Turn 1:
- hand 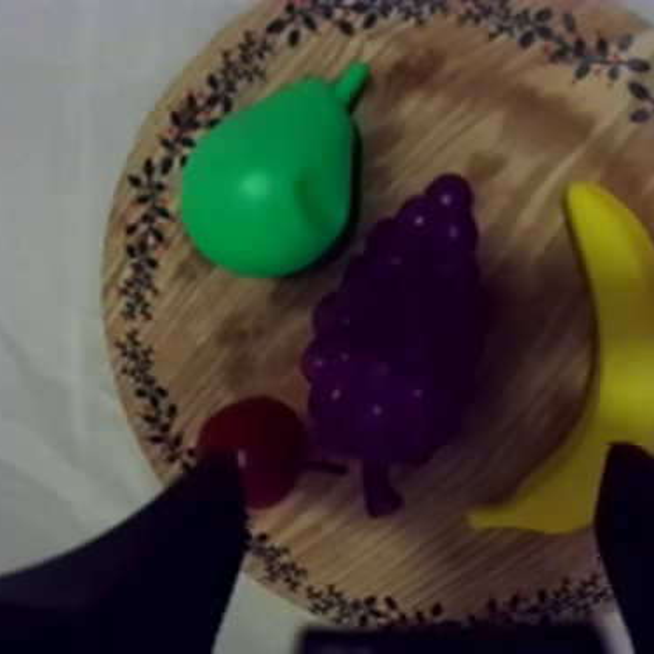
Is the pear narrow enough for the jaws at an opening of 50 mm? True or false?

false

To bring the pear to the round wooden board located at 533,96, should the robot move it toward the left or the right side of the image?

right

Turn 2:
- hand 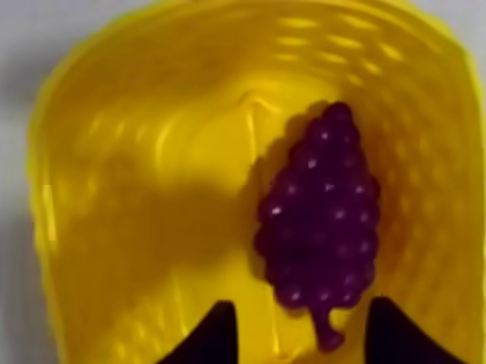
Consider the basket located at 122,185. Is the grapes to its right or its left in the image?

right

